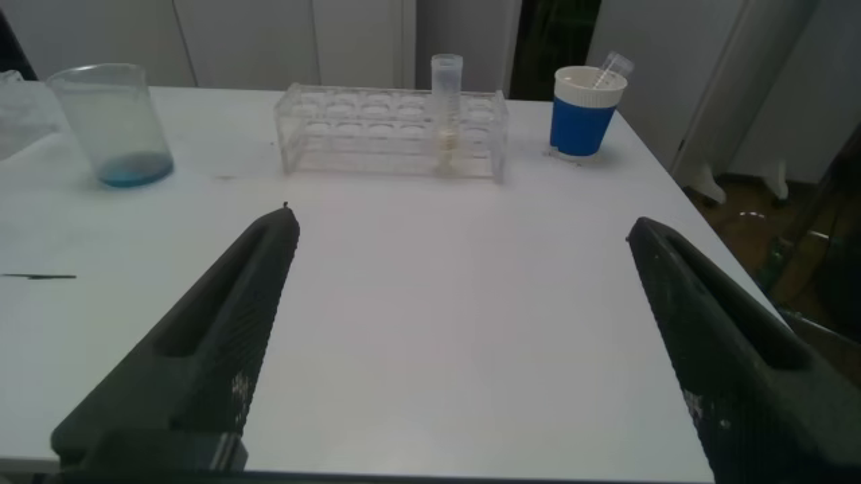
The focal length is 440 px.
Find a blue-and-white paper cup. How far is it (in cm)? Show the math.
Position in the image: (584, 105)
Opposite edges: (585, 156), (591, 67)
Span in the image = sqrt((591 - 585)^2 + (156 - 67)^2) = 89 px
Actual span ≈ 10.2 cm
Distance = focal length * actual span / span in the image = 440 * 10.2 / 89 = 50.4 cm
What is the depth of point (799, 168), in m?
1.770
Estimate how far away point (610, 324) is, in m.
0.325
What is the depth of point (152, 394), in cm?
6.8
